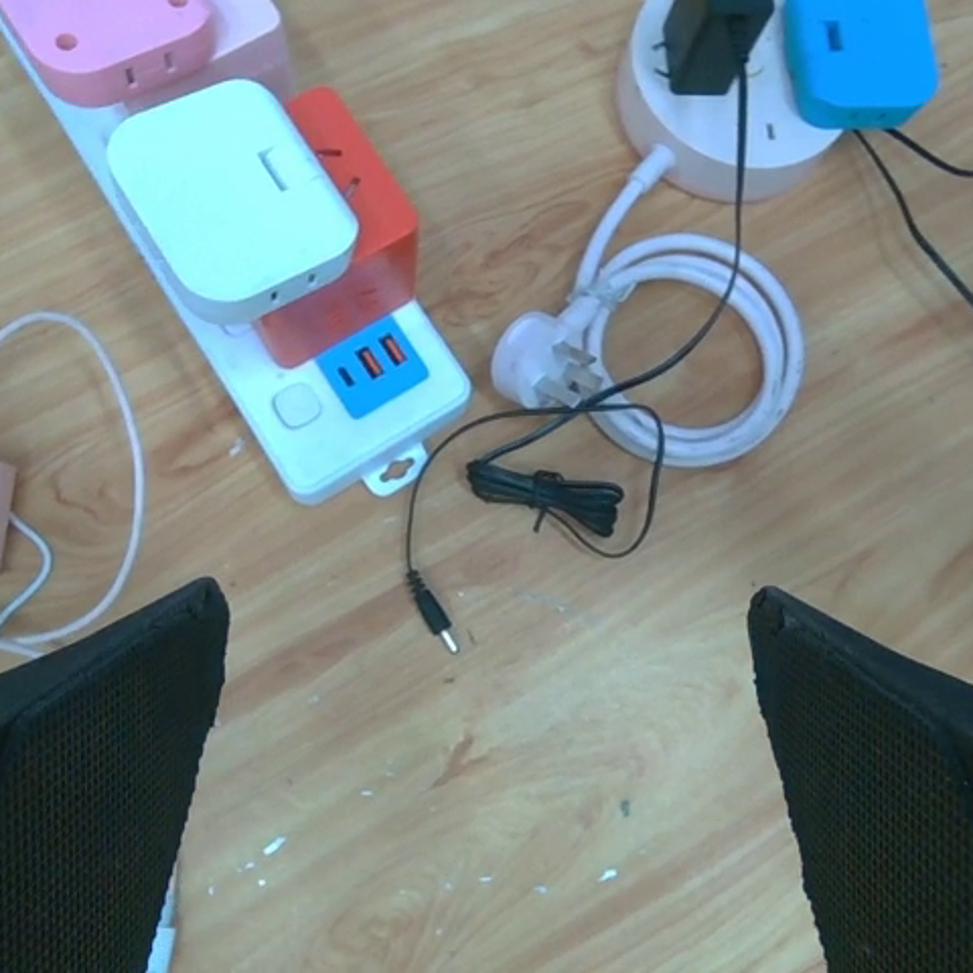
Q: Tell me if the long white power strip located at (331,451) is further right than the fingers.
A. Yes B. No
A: B. No
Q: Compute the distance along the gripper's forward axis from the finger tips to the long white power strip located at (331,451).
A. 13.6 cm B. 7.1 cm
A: A. 13.6 cm
